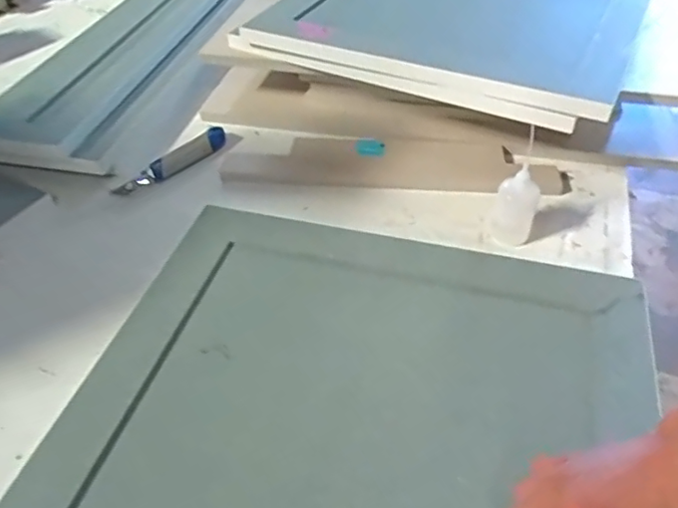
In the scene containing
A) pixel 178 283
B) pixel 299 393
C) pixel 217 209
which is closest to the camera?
pixel 299 393

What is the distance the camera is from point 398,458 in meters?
0.538

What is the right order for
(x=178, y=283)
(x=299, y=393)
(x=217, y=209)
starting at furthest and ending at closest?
(x=217, y=209) → (x=178, y=283) → (x=299, y=393)

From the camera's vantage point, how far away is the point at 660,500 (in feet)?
1.266

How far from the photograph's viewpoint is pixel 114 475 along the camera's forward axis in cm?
50.6

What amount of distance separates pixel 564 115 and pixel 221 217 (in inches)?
18.19

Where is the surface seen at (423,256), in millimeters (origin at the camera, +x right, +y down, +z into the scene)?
(105, 3, 725)

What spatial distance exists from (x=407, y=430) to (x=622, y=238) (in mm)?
416

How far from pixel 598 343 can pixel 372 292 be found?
246 millimetres

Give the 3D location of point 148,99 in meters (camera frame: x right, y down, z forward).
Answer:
(-0.317, -0.257, 0.962)

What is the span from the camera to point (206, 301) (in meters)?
0.649

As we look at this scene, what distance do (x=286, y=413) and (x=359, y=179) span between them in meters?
0.402

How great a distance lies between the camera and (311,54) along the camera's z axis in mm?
842

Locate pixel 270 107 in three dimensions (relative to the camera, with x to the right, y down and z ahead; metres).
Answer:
(-0.117, -0.252, 0.994)

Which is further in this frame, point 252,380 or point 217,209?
point 217,209

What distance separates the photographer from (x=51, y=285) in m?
0.733

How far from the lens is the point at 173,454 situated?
52.2 cm

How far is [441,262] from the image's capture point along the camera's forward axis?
71.2 centimetres

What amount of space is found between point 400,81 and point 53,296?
0.525 metres

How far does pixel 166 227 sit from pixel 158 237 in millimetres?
20

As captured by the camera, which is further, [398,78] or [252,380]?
[398,78]

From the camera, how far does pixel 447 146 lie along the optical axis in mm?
884

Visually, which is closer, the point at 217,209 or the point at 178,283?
the point at 178,283
